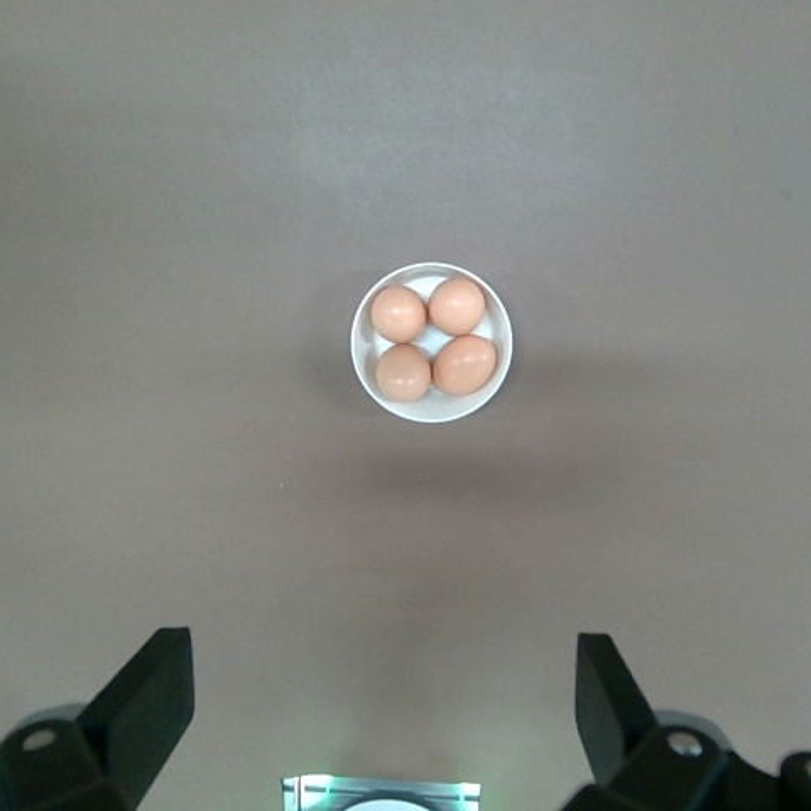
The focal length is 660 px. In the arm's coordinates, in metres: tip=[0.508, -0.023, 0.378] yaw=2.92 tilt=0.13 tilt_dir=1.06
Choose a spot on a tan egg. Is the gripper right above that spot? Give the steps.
Tan egg: pixel (465, 364)
Spot straight below the gripper: (430, 380)
Gap right in the image ≈ 0.026 m
Gap up in the image ≈ 0.012 m
Image right, in the arm's axes = (cos(yaw), sin(yaw)) = (cos(2.92), sin(2.92)) = (-0.976, 0.220)
Image up, in the arm's axes = (-sin(yaw), cos(yaw)) = (-0.220, -0.976)
Move = gap right × image right + gap up × image up = 0.026 × (-0.976, 0.220) + 0.012 × (-0.220, -0.976) = (-0.028, -0.006) m
Target = tip + move = (0.508, -0.023) + (-0.028, -0.006) = (0.480, -0.029) m
Distance to move = √((-0.028)² + (-0.006)²) = 0.029 m
Lined up (within 0.02 m)? 0.029 ≥ 0.02, so no
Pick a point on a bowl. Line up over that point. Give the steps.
Bowl: pixel (438, 406)
Spot straight below the gripper: (430, 380)
Gap right in the image ≈ 0.006 m
Gap up in the image ≈ -0.021 m
Image right, in the arm's axes = (cos(yaw), sin(yaw)) = (cos(2.92), sin(2.92)) = (-0.976, 0.220)
Image up, in the arm's axes = (-sin(yaw), cos(yaw)) = (-0.220, -0.976)
Move = gap right × image right + gap up × image up = 0.006 × (-0.976, 0.220) + (-0.021) × (-0.220, -0.976) = (-0.001, 0.022) m
Target = tip + move = (0.508, -0.023) + (-0.001, 0.022) = (0.507, -0.001) m
Distance to move = √((-0.001)² + 0.022²) = 0.022 m
Already lined up (within 0.02 m)? 0.022 ≥ 0.02, so no
